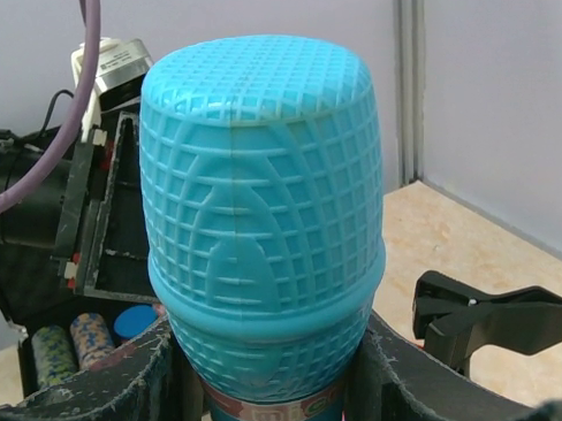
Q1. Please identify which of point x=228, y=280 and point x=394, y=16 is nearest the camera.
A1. point x=228, y=280

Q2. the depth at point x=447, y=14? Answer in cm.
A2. 68.1

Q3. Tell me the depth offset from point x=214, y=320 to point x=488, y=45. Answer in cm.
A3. 55.8

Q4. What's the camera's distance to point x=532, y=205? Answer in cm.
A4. 65.9

